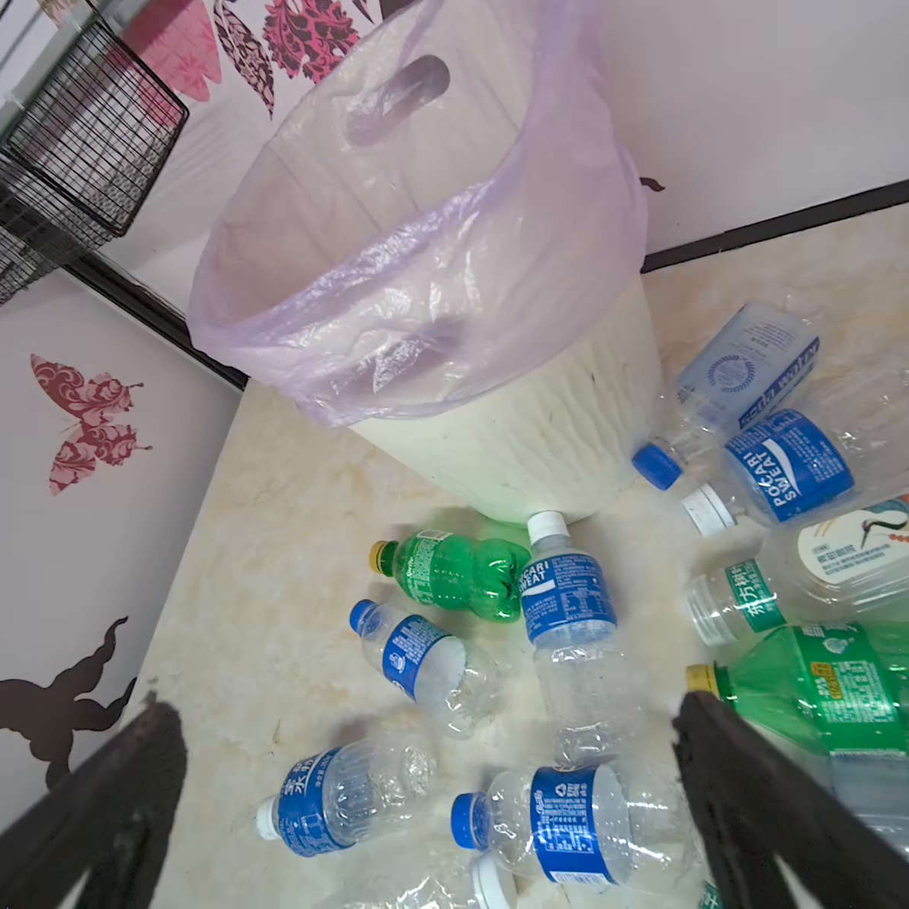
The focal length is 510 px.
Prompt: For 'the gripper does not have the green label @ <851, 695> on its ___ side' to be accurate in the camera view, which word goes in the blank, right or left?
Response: left

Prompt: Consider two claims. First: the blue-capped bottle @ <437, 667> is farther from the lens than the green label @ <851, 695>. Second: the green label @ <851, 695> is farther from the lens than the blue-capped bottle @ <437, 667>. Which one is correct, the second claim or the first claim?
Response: the first claim

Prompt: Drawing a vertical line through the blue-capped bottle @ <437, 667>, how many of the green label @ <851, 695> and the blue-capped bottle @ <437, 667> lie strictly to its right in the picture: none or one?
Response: one

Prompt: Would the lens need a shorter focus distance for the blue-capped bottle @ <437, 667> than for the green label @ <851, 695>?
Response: no

